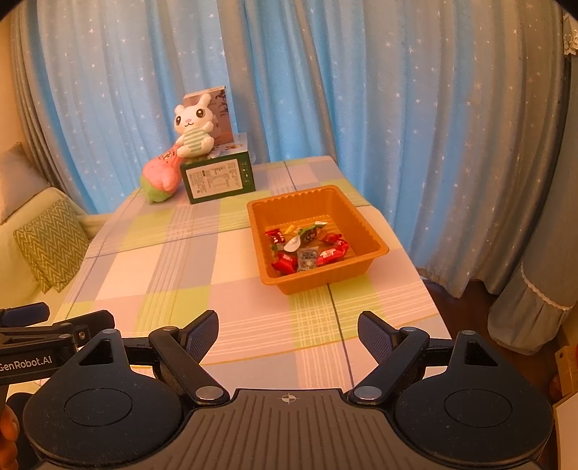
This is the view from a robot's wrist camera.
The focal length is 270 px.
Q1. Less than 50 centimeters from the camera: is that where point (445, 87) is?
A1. no

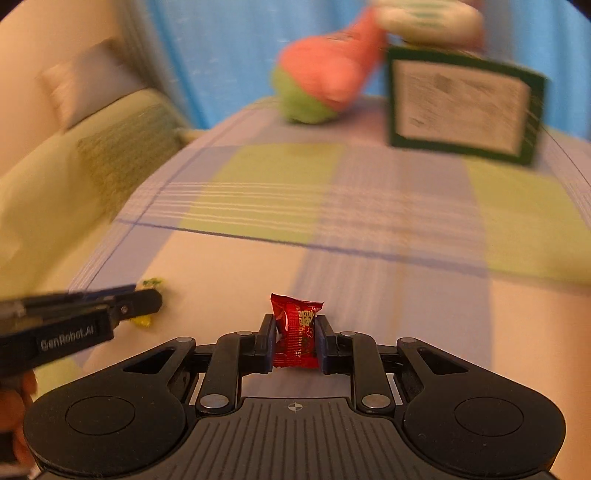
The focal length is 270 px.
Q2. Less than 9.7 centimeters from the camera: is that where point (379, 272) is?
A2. no

